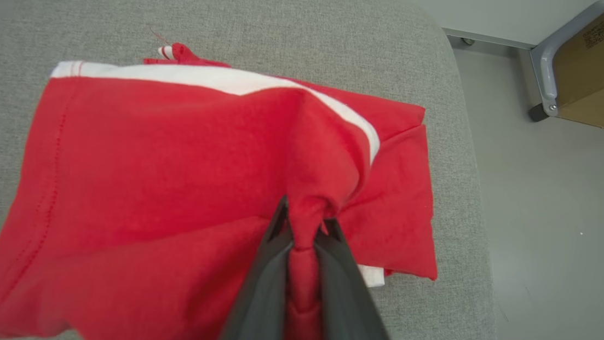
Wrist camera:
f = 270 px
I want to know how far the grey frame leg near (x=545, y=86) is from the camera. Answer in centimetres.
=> Approximately 70.5 centimetres.
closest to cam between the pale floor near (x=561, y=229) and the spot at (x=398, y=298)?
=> It's the spot at (x=398, y=298).
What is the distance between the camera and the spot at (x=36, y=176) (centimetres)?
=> It's 15.2 centimetres away.
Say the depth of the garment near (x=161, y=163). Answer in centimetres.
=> Its depth is about 15.3 centimetres.
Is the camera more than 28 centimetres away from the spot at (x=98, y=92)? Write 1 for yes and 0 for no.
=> 0
